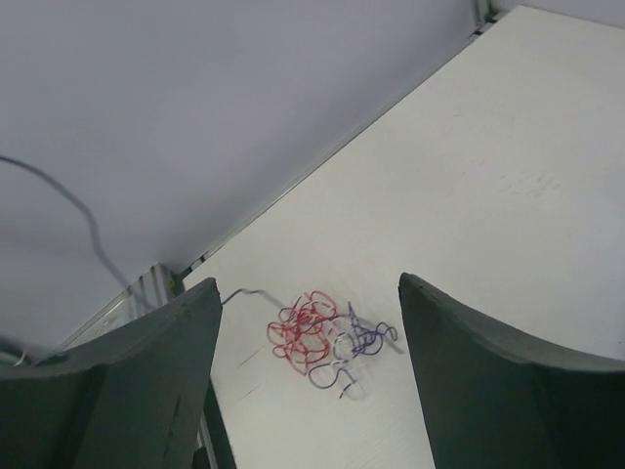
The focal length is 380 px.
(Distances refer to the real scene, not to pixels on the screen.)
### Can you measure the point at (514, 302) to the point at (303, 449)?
268 millimeters

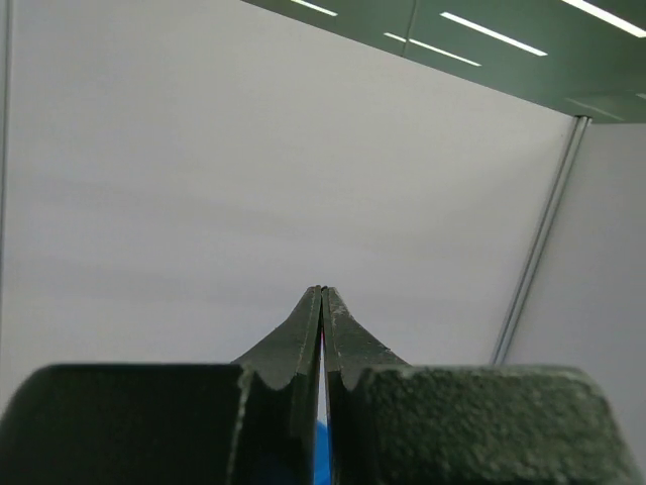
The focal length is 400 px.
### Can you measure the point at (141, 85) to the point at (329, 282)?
490 millimeters

